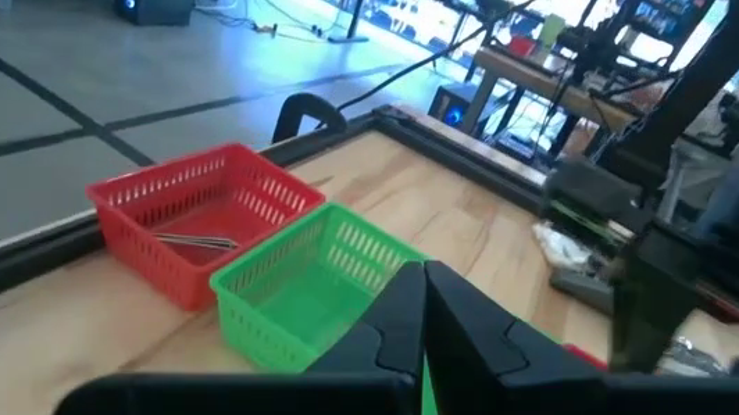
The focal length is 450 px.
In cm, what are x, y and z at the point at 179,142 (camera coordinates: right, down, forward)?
(-90.3, -31.3, 217.7)

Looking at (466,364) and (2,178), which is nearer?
(466,364)

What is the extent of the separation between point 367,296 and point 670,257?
26.3 centimetres

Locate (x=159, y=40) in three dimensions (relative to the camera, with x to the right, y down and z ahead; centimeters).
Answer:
(-147.6, -117.3, 318.3)

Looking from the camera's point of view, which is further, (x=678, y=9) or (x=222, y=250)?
(x=678, y=9)

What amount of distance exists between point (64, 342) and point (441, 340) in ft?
0.957

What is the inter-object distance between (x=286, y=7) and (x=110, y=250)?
5.000 meters

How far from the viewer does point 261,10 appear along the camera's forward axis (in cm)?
462.7

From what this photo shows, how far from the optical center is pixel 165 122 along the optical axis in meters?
2.288

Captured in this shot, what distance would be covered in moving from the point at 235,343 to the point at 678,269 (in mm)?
263

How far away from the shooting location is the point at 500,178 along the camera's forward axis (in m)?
0.690

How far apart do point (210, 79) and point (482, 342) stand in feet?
10.340

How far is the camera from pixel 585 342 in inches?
17.60

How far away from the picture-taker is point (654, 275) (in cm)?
17.4

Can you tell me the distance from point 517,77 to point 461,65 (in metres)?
3.211

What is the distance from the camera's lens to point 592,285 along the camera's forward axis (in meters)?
0.493

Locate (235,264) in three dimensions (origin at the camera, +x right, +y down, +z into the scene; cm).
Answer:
(-8.9, 3.8, 30.5)

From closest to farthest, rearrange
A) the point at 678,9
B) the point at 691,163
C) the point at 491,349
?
the point at 491,349 < the point at 691,163 < the point at 678,9

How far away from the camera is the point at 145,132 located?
215.3 cm

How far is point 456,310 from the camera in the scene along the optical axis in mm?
77

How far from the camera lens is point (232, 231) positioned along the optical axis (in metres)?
0.416

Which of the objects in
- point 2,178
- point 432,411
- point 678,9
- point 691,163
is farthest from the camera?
point 678,9

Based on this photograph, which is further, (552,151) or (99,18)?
(99,18)
